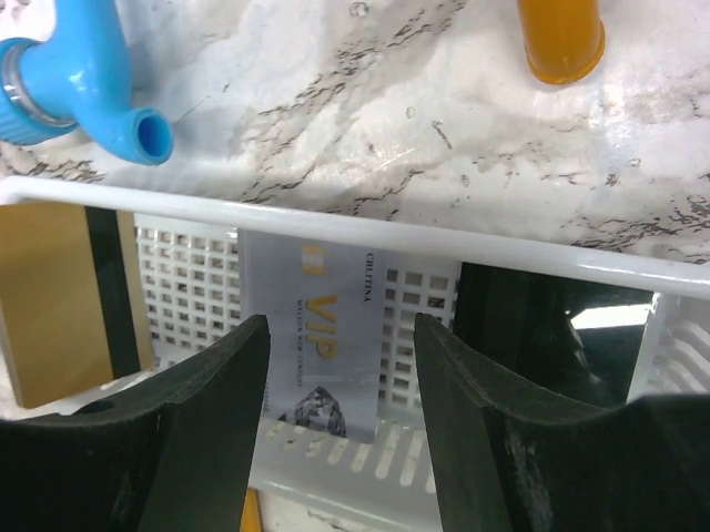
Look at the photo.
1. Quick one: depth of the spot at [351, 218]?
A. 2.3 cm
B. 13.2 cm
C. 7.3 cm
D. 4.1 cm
B
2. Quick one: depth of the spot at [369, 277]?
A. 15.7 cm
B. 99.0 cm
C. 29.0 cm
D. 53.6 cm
A
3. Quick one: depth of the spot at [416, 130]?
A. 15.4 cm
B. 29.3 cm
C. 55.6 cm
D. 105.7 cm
A
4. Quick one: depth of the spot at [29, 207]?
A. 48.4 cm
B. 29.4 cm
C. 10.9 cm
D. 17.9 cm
D
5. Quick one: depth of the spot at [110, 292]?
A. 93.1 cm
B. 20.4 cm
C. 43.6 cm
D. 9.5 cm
B
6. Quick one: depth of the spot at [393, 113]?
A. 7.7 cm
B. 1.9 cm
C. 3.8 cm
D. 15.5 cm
D
